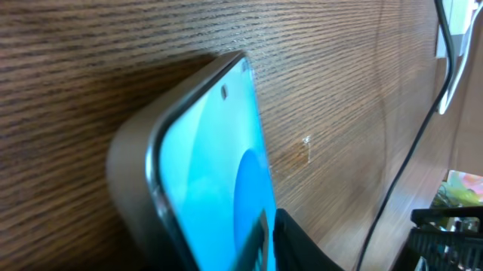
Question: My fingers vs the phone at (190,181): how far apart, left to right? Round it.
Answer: For the phone at (190,181): 1 centimetre to the left.

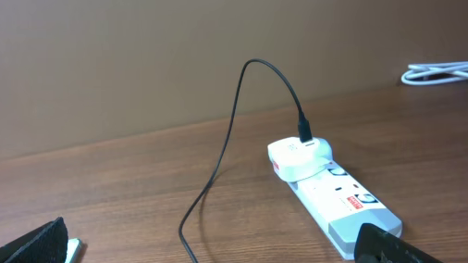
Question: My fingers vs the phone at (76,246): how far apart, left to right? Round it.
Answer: For the phone at (76,246): 17 centimetres to the left.

